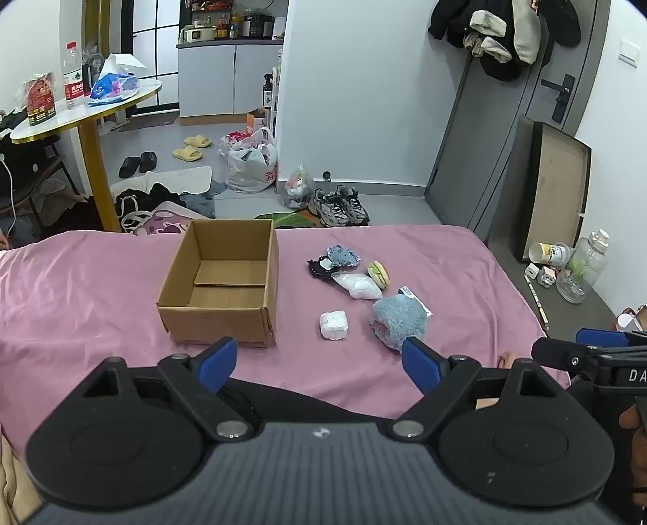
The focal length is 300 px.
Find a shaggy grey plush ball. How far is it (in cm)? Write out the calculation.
Position in the image: (398, 318)
Opposite edges: (376, 334), (421, 305)
Apparent span = sqrt((421 - 376)**2 + (334 - 305)**2) = 54 px
Physical span ~ 8.6 cm
Depth = focal length * physical span / apparent span = 300 * 8.6 / 54 = 47.8 cm
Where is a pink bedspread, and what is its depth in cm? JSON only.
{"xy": [79, 294], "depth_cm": 44.7}
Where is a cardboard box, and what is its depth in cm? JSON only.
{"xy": [221, 283], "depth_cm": 51.8}
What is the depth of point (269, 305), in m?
0.395
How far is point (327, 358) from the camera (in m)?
0.439
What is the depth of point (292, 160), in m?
1.502
